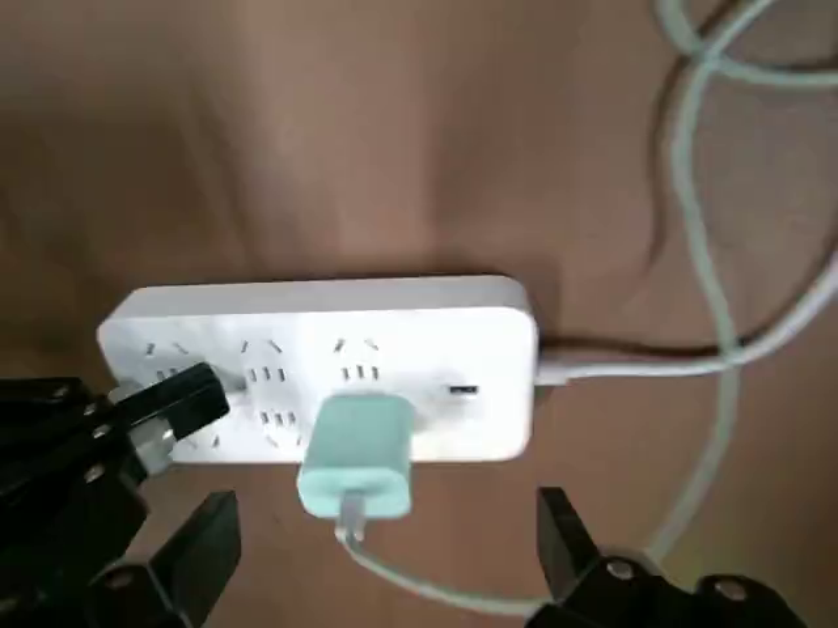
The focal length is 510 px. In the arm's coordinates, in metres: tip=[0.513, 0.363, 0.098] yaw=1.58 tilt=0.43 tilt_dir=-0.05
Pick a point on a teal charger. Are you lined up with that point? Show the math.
Teal charger: at (359, 448)
Spot straight below the gripper: (404, 365)
Gap right in the image ≈ -0.017 m
Gap up in the image ≈ -0.018 m
Image right, in the arm's axes = (cos(yaw), sin(yaw)) = (cos(1.58), sin(1.58)) = (-0.009, 1.000)
Image up, in the arm's axes = (-sin(yaw), cos(yaw)) = (-1.000, -0.009)
Move = gap right * image right + gap up * image up = -0.017 * (-0.009, 1.000) + (-0.018) * (-1.000, -0.009) = (0.018, -0.017) m
Target = tip + move = (0.513, 0.363) + (0.018, -0.017) = (0.531, 0.346) m
Distance to move = sqrt(0.018^2 + (-0.017)^2) = 0.025 m
Lined up (within 0.02 m)? 0.025 >= 0.02, so no
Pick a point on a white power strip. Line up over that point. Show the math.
White power strip: at (449, 343)
Spot straight below the gripper: (404, 365)
Gap right in the image ≈ 0.018 m
Gap up in the image ≈ 0.012 m
Image right, in the arm's axes = (cos(yaw), sin(yaw)) = (cos(1.58), sin(1.58)) = (-0.009, 1.000)
Image up, in the arm's axes = (-sin(yaw), cos(yaw)) = (-1.000, -0.009)
Move = gap right * image right + gap up * image up = 0.018 * (-0.009, 1.000) + 0.012 * (-1.000, -0.009) = (-0.012, 0.018) m
Target = tip + move = (0.513, 0.363) + (-0.012, 0.018) = (0.501, 0.381) m
Distance to move = sqrt((-0.012)^2 + 0.018^2) = 0.022 m
Already lined up (within 0.02 m)? 0.022 >= 0.02, so no
